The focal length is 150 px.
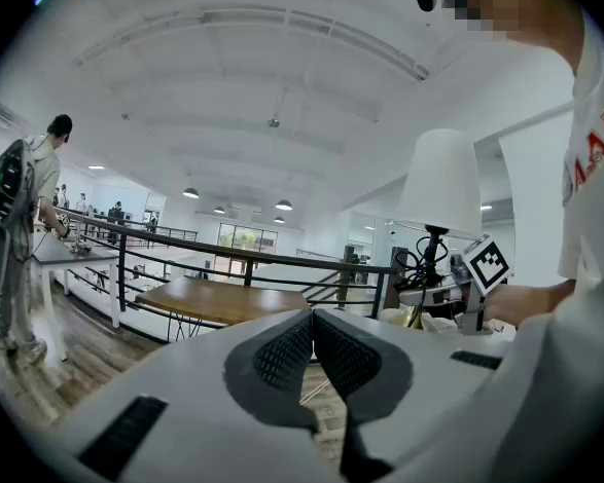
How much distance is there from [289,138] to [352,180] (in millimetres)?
1785

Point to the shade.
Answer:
(441, 184)

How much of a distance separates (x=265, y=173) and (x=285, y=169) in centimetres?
72.6

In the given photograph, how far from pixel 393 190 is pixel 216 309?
8.170 feet

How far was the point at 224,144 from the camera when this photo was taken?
3.571 m

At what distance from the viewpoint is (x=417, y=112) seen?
1.212m

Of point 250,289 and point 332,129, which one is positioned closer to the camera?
point 250,289

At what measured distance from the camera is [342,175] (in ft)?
11.274

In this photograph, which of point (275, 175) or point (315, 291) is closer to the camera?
point (315, 291)

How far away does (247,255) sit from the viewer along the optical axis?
128.3 centimetres

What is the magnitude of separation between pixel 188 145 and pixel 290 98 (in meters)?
3.403

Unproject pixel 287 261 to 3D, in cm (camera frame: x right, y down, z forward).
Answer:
(-12.6, 17.6, 134.8)

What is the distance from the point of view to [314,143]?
3275 mm

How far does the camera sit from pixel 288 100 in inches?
84.14

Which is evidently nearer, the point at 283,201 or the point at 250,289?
the point at 250,289

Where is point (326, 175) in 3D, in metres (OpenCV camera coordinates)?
(0.752, -2.059, 4.522)

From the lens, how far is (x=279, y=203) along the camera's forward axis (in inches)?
176.69

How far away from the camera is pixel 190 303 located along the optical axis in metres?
0.712
